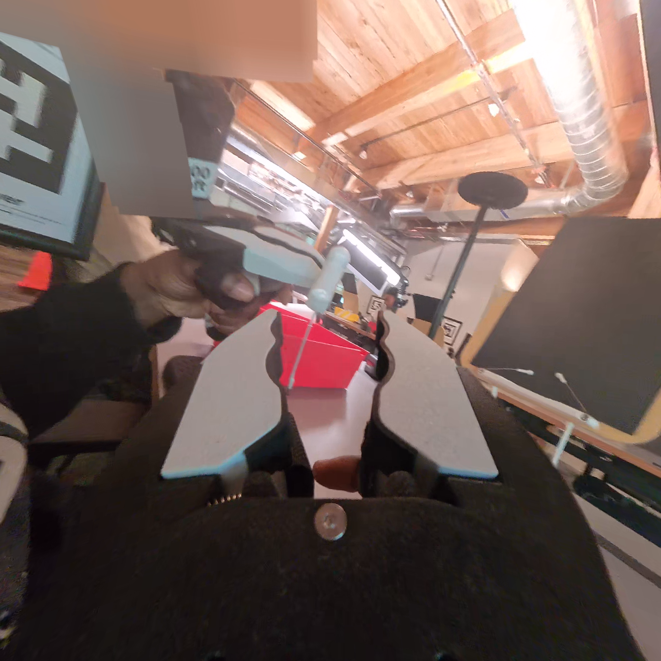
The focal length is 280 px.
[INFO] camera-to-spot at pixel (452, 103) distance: 3.14 meters
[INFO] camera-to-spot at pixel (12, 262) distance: 2.64 meters
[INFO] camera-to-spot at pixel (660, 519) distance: 1.25 meters
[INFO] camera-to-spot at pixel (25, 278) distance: 2.30 meters
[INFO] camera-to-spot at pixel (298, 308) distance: 1.04 meters
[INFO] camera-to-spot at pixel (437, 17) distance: 2.37 meters
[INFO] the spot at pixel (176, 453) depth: 0.07 meters
